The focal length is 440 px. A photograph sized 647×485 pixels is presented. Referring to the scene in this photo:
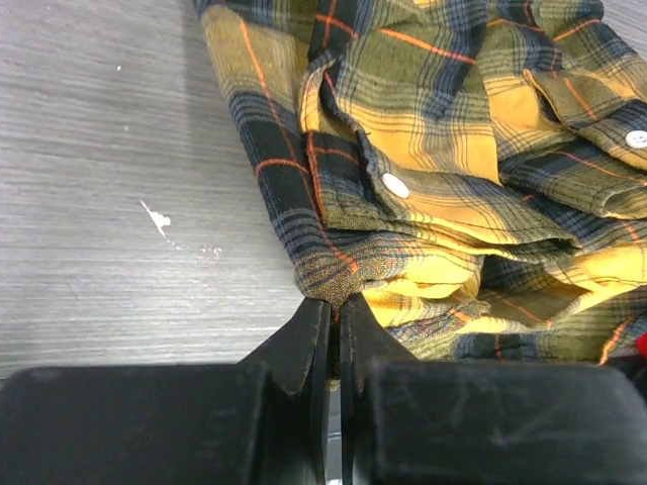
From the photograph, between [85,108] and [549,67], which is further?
[549,67]

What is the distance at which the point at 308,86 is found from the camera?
191 mm

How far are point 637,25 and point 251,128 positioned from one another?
0.360m

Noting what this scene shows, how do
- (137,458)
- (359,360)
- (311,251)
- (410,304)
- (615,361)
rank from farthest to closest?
1. (615,361)
2. (410,304)
3. (311,251)
4. (359,360)
5. (137,458)

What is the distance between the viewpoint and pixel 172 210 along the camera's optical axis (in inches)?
10.17

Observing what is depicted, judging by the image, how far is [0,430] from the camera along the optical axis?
0.105ft

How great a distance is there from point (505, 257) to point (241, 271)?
0.550 ft

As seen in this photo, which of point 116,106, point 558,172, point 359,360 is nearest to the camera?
point 359,360

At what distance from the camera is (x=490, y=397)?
0.106ft

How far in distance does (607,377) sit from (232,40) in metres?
0.193

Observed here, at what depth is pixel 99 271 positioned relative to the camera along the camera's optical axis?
0.254 metres

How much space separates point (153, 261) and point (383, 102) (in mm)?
161

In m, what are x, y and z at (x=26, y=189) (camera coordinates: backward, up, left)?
(-0.230, 0.027, 0.153)

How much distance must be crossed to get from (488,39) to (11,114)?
255mm

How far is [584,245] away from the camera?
0.189 m

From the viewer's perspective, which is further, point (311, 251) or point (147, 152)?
point (147, 152)

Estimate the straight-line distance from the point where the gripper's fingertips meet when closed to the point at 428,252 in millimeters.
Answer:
37

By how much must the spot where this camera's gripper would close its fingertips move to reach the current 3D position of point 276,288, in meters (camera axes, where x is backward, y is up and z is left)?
(-0.147, -0.012, 0.035)

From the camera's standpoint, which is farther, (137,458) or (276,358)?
(276,358)

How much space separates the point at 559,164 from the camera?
218 mm

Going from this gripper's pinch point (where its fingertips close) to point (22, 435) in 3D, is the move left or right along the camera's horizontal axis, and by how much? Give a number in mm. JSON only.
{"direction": "left", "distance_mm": 25}

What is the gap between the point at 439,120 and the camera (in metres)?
0.224

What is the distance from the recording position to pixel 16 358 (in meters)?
0.251

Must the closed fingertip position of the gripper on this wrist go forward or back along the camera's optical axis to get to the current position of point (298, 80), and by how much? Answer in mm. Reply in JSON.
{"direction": "forward", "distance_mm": 48}

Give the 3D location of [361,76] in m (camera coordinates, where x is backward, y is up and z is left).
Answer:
(-0.213, 0.081, -0.019)

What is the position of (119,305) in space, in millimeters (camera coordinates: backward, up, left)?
(-263, -38, 121)

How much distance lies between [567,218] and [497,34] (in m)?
0.121
